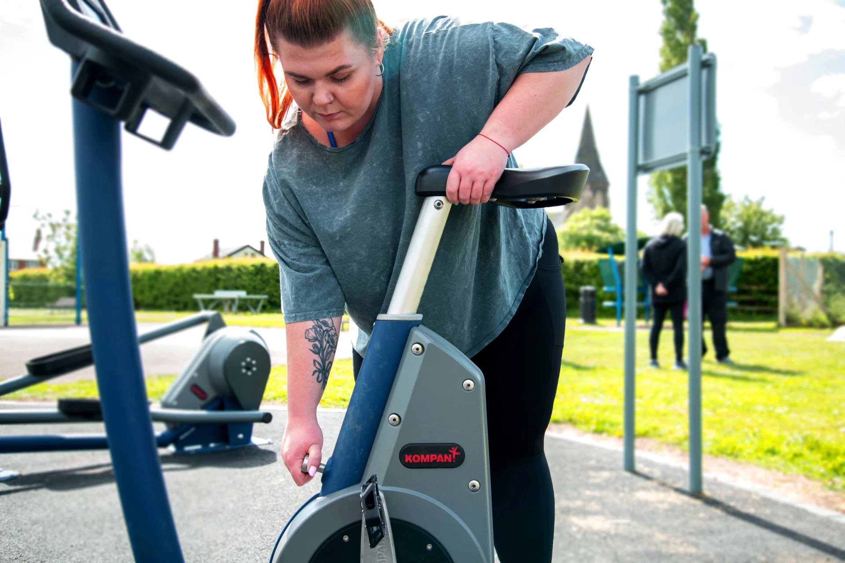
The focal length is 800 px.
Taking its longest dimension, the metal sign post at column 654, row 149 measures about 6.4 ft.
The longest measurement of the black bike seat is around 0.9 ft.
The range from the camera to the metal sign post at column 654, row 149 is 12.1 ft.
